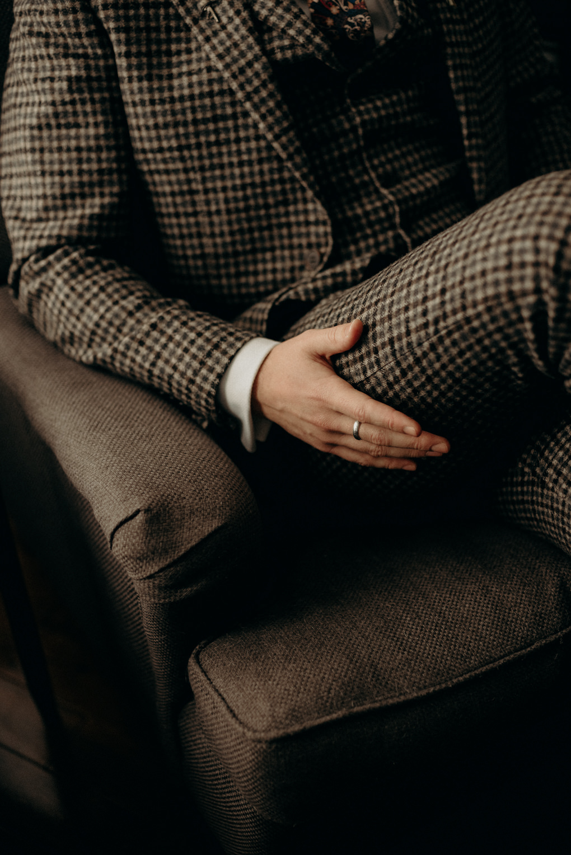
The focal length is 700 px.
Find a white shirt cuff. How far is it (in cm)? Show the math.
Position in the image: (243, 390)
Endpoints: (246, 450), (247, 341)
Apparent size = √((247 - 246)² + (450 - 341)²) = 109 px
Physical size ≈ 10.0 cm
Distance = focal length × physical size / apparent size = 700 × 10.0 / 109 = 64.2 cm
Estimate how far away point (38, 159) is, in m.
0.659
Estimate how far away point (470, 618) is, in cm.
56.8
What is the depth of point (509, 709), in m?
0.563
